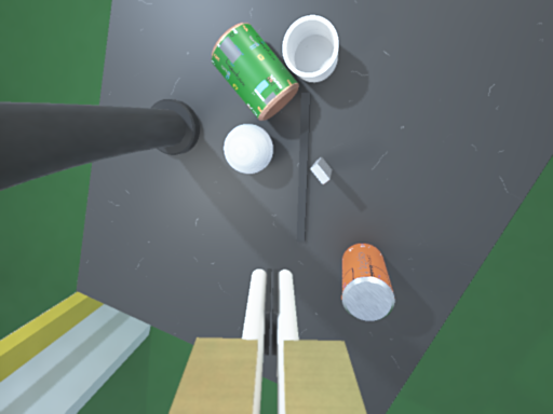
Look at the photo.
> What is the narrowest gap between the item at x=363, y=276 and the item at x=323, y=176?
5.0 inches.
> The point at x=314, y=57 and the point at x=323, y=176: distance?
7.1 inches.
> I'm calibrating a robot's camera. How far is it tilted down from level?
70°.
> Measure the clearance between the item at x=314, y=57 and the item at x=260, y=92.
0.2 inches.
